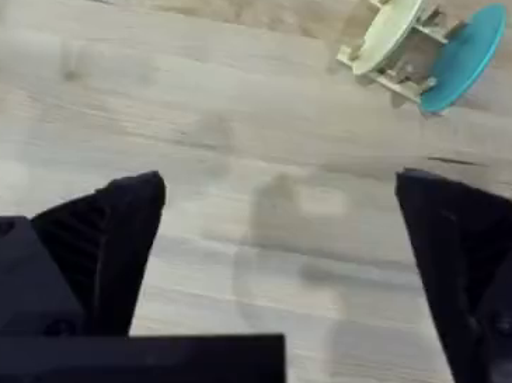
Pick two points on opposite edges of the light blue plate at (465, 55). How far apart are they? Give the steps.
Actual span ≈ 10.7 cm
Edges: (421, 106), (506, 13)
Span in pixels = √((506 − 421)² + (106 − 13)²) = 126 px
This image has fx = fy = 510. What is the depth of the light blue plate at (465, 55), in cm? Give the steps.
Depth = focal length × actual span / span in pixels = 510 × 10.7 / 126 = 43.3 cm
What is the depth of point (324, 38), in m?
0.540
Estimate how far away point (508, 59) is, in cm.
54.1
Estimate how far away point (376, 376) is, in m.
0.516
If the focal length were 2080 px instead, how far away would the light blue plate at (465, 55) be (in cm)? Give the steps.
Depth = focal length × actual span / span in pixels = 2080 × 10.7 / 126 = 176.6 cm
